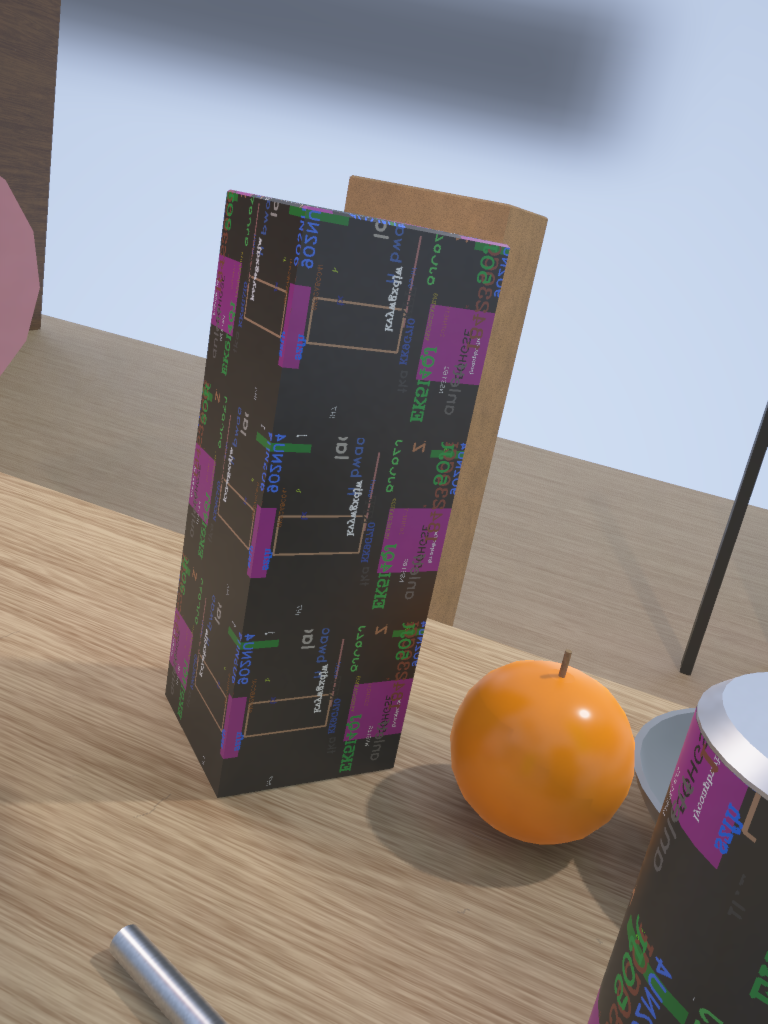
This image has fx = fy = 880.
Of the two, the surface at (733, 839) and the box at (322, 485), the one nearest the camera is the surface at (733, 839).
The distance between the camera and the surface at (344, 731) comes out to 33.1 cm.
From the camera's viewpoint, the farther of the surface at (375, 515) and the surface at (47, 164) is the surface at (47, 164).
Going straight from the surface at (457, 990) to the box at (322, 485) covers 15.6 cm.
